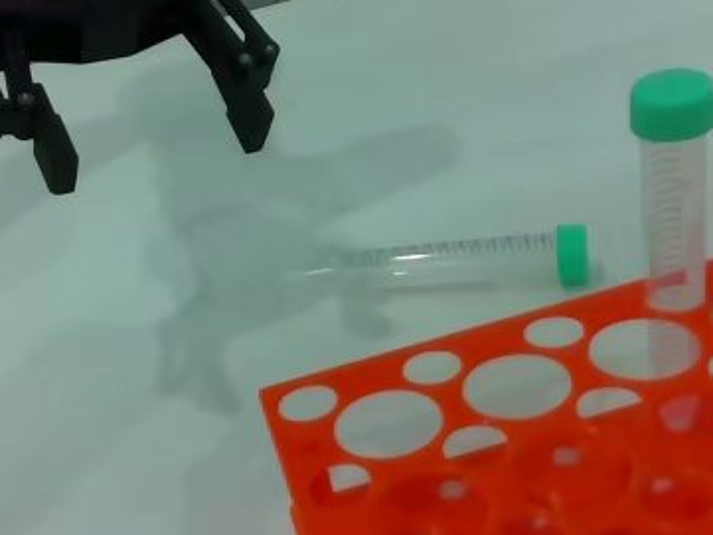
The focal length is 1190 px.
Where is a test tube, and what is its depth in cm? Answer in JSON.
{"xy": [672, 99], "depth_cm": 29.7}
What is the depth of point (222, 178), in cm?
59.1
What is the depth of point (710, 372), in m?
0.32
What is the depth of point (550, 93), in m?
0.61
